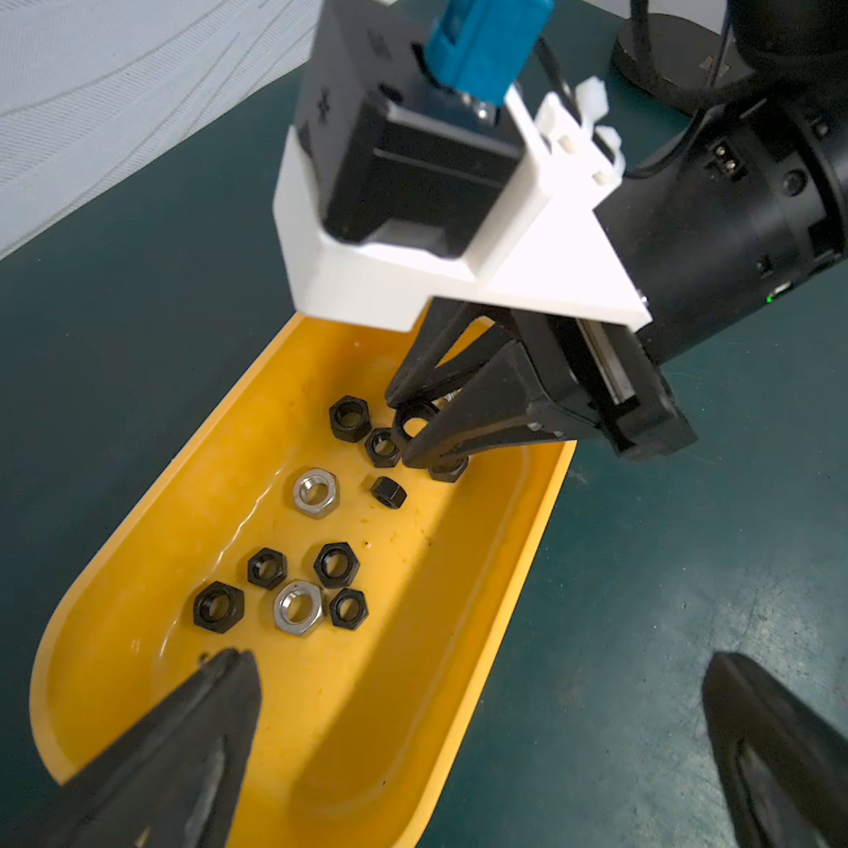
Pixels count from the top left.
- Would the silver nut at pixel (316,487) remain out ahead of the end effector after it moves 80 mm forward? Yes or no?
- Yes.
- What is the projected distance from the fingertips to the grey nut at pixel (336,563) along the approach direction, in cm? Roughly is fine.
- 13 cm.
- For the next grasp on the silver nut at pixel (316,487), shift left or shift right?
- Left.
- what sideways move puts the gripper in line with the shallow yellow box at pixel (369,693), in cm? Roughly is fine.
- 6 cm left.
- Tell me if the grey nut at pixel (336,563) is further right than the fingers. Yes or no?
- No.
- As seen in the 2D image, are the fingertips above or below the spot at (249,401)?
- Below.
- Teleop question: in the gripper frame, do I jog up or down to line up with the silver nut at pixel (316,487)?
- Down.
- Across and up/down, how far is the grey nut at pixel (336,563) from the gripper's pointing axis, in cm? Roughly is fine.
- 8 cm left, then 10 cm down.
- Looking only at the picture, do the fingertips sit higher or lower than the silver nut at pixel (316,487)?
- Lower.
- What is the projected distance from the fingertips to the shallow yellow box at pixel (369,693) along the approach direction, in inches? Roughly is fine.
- 3 in.
